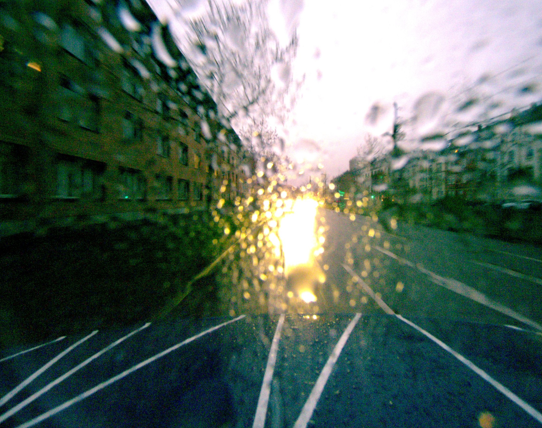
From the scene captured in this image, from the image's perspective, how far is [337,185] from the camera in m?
34.8

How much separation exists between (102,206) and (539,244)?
713 inches

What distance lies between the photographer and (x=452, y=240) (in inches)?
328

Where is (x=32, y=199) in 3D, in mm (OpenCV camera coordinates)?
(-9111, -575, 9161)

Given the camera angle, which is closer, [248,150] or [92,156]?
[92,156]

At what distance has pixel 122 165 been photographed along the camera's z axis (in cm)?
1379

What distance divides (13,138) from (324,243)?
1185 cm

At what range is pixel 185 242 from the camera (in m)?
8.15

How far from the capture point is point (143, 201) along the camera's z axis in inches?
622

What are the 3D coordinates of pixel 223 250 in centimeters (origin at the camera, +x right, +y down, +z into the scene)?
(-145, 110, 710)

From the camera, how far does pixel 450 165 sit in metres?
51.5

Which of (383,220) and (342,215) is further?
(342,215)

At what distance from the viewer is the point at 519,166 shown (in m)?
35.6

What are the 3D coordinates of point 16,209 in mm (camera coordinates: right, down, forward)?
(-9138, -186, 8643)

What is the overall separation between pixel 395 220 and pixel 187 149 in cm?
2014

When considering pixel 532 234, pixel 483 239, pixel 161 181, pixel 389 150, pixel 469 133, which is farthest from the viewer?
pixel 469 133

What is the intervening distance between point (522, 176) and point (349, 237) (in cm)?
4721

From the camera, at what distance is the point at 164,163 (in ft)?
60.7

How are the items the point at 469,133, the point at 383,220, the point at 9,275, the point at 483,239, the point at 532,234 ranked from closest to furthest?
the point at 9,275 < the point at 483,239 < the point at 532,234 < the point at 383,220 < the point at 469,133

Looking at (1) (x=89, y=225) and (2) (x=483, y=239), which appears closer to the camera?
(2) (x=483, y=239)

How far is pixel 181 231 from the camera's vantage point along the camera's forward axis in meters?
11.0

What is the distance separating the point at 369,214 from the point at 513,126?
44.9 metres

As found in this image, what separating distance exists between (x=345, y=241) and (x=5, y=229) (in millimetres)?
12135
